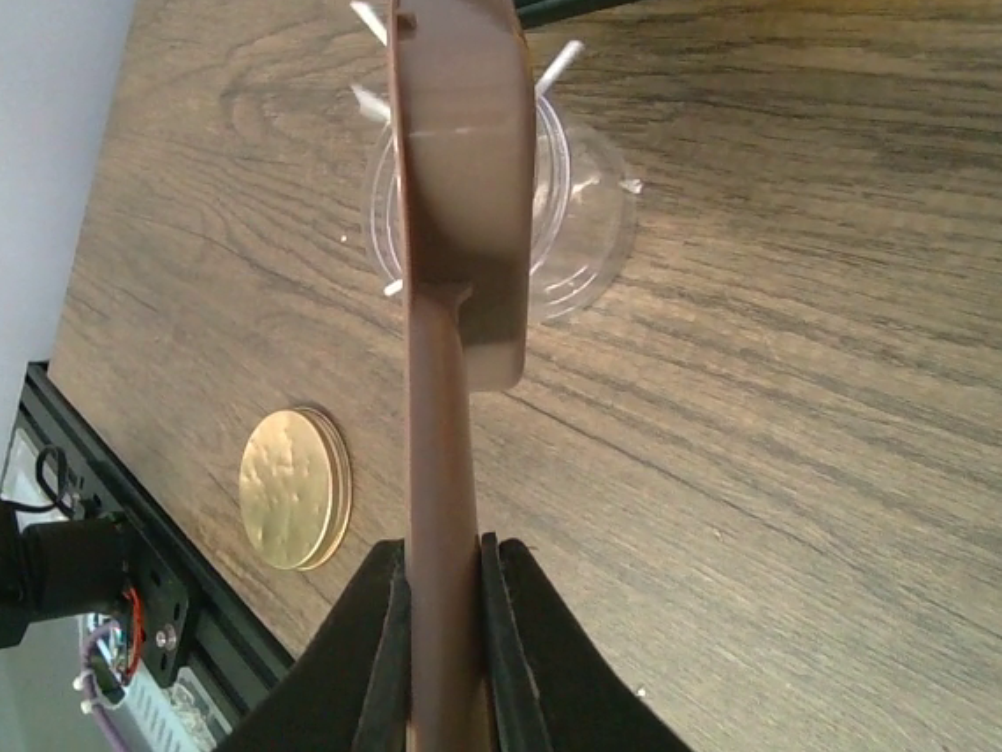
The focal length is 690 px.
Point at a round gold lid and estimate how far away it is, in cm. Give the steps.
Pixel: (296, 498)
Endpoints: (295, 410), (295, 568)
Size in the image = 568 − 410 = 158 px
Physical size ≈ 8.0 cm
Depth = focal length × physical size / size in the image = 690 × 8.0 / 158 = 34.9 cm
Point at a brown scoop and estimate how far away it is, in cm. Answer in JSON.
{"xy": [461, 76], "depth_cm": 10.7}
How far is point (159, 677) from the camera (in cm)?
42.9
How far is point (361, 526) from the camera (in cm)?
33.3
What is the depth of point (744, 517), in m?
0.21
